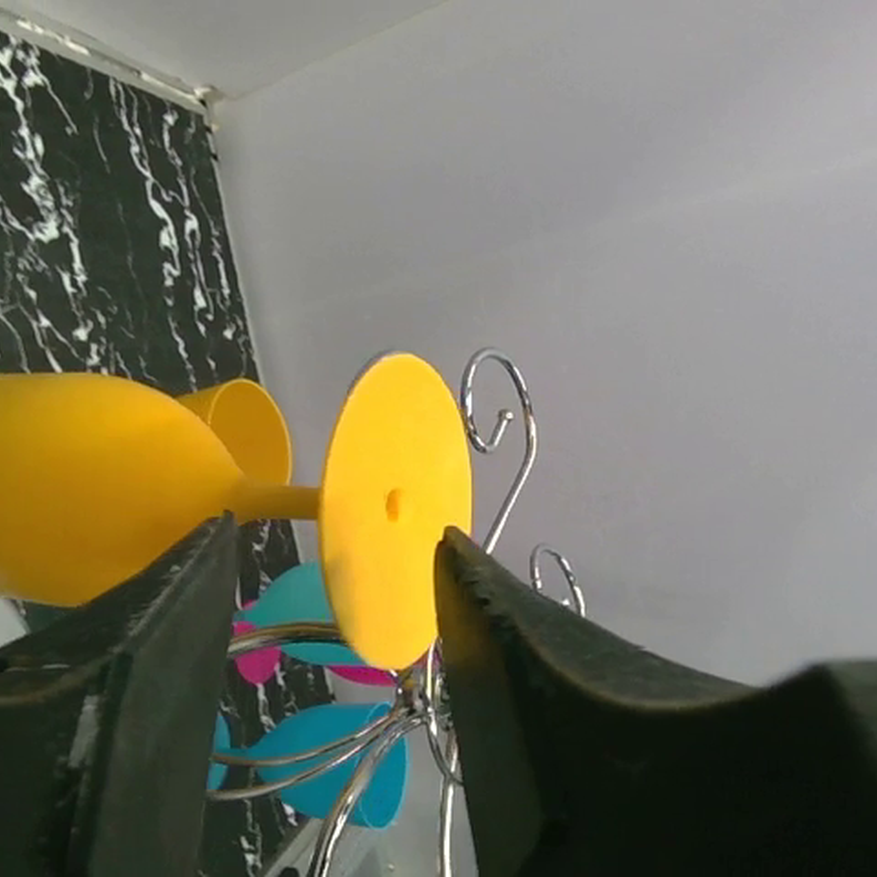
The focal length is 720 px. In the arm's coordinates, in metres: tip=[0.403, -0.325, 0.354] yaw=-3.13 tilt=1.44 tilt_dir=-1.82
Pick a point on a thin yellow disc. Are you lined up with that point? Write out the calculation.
Thin yellow disc: at (397, 479)
Where the gripper would land if lowered straight down: (332, 534)
Error right in the image ≈ 0.022 m
Error up in the image ≈ 0.018 m
Image right, in the arm's axes = (cos(yaw), sin(yaw)) = (cos(-3.13), sin(-3.13)) = (-1.000, -0.012)
Image up, in the arm's axes = (-sin(yaw), cos(yaw)) = (0.012, -1.000)
Move = error right × image right + error up × image up = 0.022 × (-1.000, -0.012) + 0.018 × (0.012, -1.000) = (-0.022, -0.018) m
New position = tip + move = (0.403, -0.325) + (-0.022, -0.018) = (0.381, -0.343) m
Distance to move = √((-0.022)² + (-0.018)²) = 0.028 m
Lined up (within 0.02 m)? 0.028 ≥ 0.02, so no
